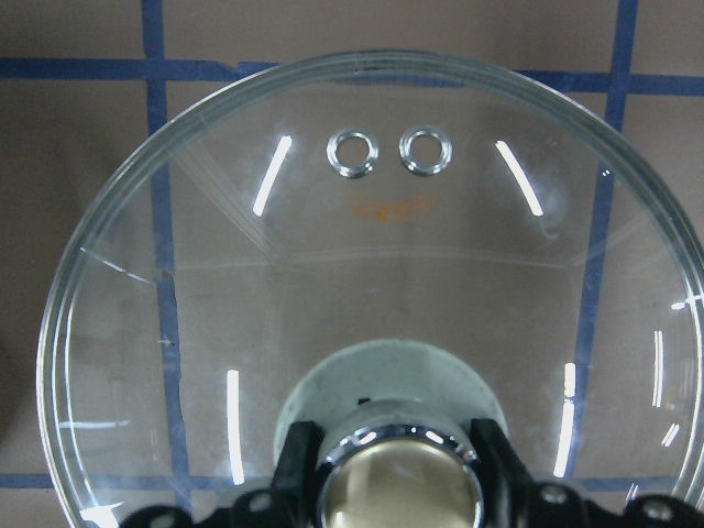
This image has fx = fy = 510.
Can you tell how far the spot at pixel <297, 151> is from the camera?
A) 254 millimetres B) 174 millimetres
A)
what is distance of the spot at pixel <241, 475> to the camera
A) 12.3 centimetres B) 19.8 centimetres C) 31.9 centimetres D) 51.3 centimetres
C)
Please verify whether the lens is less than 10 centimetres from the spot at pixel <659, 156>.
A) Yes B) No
B)
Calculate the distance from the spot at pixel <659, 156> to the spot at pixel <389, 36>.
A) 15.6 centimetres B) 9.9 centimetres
A)
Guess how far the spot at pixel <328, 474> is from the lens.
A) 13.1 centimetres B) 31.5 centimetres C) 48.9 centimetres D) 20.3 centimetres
A)
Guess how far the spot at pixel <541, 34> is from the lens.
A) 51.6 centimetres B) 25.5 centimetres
B)
